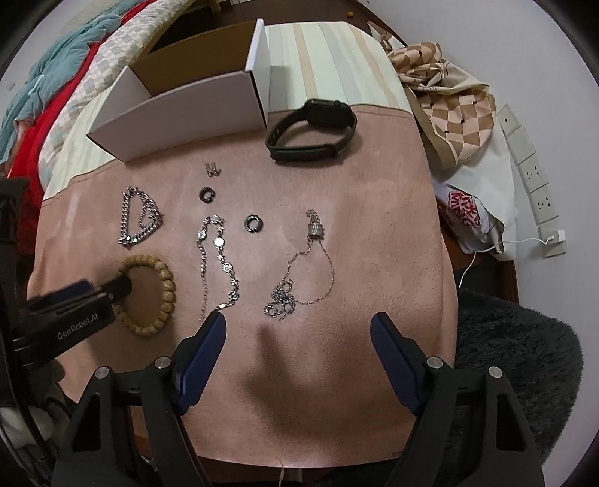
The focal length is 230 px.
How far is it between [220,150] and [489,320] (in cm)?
30.5

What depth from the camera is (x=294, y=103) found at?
0.19 meters

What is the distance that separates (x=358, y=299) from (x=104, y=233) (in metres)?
0.26

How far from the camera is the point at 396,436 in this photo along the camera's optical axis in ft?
0.44

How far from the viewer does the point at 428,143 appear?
498mm

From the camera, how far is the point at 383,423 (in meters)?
0.14

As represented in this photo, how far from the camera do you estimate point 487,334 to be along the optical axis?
15.2 centimetres

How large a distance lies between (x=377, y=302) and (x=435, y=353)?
0.07m

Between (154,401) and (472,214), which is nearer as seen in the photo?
(154,401)

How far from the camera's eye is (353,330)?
153mm

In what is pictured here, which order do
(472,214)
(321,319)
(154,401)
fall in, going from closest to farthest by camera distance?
(154,401)
(321,319)
(472,214)

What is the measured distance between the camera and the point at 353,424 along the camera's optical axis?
0.14 metres

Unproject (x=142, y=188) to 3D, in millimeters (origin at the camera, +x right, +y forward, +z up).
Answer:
(-156, 186, 66)

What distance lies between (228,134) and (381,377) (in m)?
0.24

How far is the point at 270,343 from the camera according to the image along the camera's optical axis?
155 mm

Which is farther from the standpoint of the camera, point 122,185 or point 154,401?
point 122,185

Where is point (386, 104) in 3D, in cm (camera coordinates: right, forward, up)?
(8.9, 18.5, 15.2)

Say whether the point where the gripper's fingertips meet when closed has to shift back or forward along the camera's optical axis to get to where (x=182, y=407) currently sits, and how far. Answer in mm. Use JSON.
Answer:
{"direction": "back", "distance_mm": 71}

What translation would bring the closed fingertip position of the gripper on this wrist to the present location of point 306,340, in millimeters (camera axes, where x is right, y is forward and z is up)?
(4, 25, -24)

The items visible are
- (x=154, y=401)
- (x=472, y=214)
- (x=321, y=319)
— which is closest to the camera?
(x=154, y=401)

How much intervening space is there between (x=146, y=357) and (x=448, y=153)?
0.65m

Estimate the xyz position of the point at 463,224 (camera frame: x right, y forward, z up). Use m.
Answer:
(0.412, 0.464, 0.073)

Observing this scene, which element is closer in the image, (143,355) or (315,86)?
(143,355)

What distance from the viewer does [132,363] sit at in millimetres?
156

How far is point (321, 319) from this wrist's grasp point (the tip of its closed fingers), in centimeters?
3.2

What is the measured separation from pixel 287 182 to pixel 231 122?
0.255 feet

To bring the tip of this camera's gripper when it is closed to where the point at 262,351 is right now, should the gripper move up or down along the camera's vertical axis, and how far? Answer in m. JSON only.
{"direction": "down", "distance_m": 0.033}
